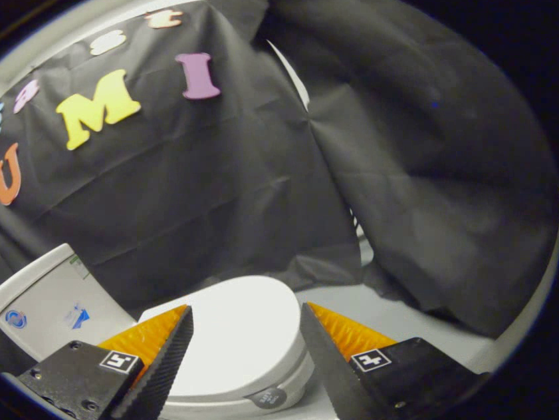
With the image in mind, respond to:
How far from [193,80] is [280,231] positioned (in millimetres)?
954

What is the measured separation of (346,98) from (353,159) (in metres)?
0.24

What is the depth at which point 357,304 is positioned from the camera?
0.79m

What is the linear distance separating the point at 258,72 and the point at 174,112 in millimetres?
429

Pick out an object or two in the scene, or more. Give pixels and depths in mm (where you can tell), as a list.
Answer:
- tank (47, 303)
- pale floor (403, 317): 607 mm
- small round grey sticker (268, 398)

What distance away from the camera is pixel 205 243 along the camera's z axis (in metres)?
1.01

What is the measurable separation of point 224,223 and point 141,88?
2.859 feet

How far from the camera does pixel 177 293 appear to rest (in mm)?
1022

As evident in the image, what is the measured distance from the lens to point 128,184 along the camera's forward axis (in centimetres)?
77.7

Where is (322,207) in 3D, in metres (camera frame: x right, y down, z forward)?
(0.206, -0.016, 1.019)

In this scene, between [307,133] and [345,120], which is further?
[307,133]

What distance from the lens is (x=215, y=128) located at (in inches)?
34.39

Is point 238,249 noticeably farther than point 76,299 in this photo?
Yes

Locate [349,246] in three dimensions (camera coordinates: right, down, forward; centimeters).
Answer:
(37.0, 21.2, 106.8)

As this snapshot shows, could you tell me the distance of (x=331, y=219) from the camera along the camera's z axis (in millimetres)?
1036

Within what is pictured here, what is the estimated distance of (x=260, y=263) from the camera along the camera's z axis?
112.1 cm

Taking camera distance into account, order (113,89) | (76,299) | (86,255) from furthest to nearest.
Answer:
(86,255), (113,89), (76,299)

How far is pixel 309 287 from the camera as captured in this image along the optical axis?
1030 millimetres
